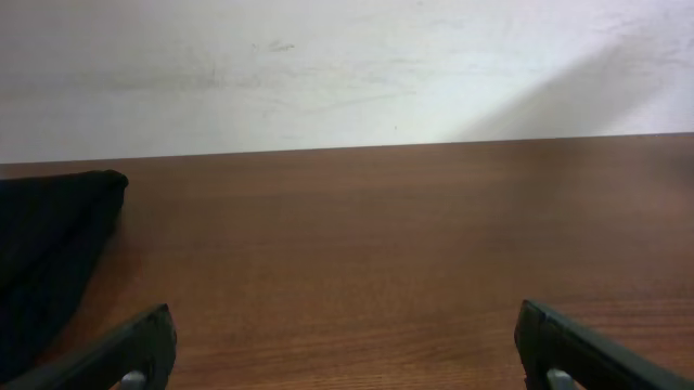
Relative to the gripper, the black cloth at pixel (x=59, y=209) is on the left.
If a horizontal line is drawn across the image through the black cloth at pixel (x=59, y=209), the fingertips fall below it.
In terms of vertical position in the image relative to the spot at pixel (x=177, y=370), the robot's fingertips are further up.
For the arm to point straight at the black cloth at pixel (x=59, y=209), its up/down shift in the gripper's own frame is 8.4 centimetres down.
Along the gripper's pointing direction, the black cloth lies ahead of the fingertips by 21.6 centimetres.
